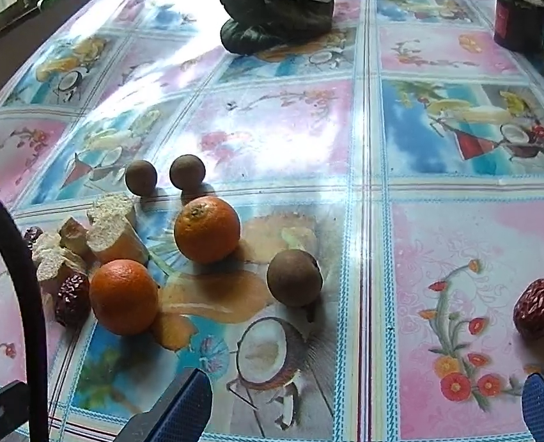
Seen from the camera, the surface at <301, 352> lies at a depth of sixteen centimetres.
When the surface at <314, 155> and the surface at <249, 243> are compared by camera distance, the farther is the surface at <314, 155>.
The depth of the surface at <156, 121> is thirty-three centimetres.
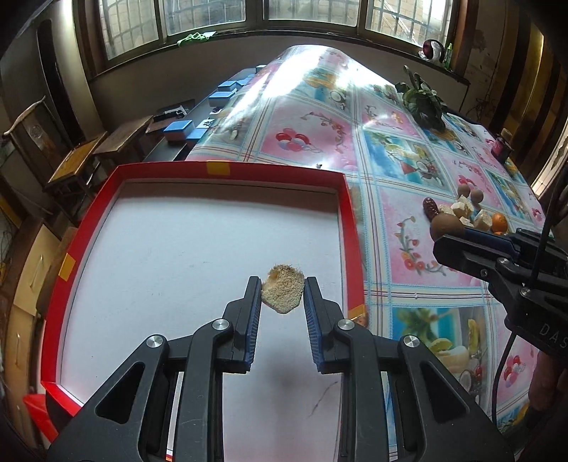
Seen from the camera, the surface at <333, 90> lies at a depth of thirty-four centimetres.
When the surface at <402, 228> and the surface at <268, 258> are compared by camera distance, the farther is the surface at <402, 228>.
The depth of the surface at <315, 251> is eighteen centimetres.
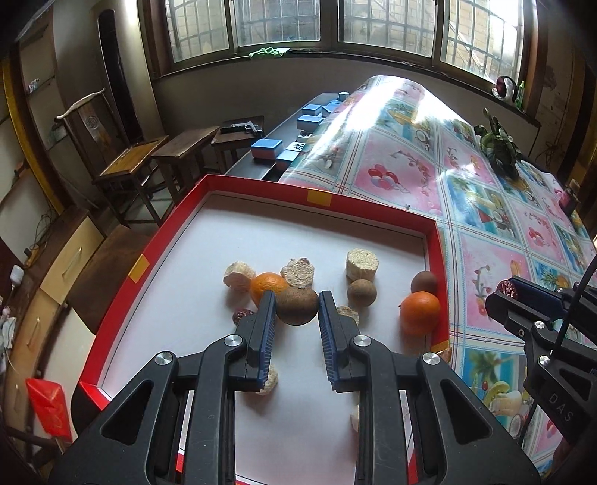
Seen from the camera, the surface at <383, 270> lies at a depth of twenty centimetres.
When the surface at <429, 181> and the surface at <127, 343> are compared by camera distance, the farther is the surface at <429, 181>.
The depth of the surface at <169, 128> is one hundred forty-nine centimetres.
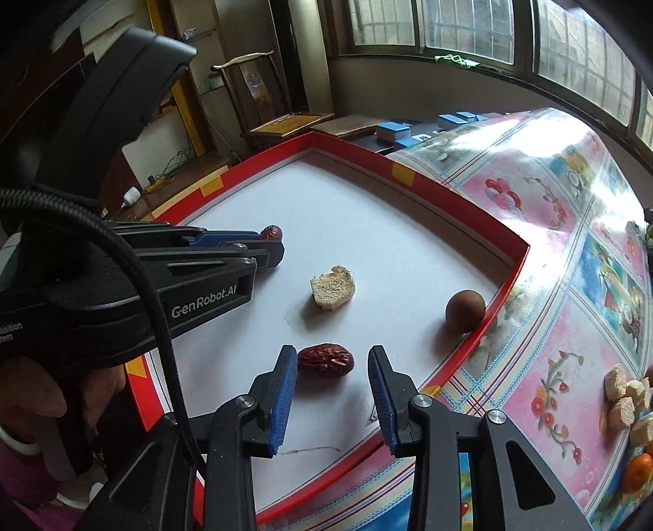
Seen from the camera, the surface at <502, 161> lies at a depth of twenty-one centimetres.
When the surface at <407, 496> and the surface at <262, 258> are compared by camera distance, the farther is the surface at <262, 258>.
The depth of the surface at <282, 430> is eight centimetres.
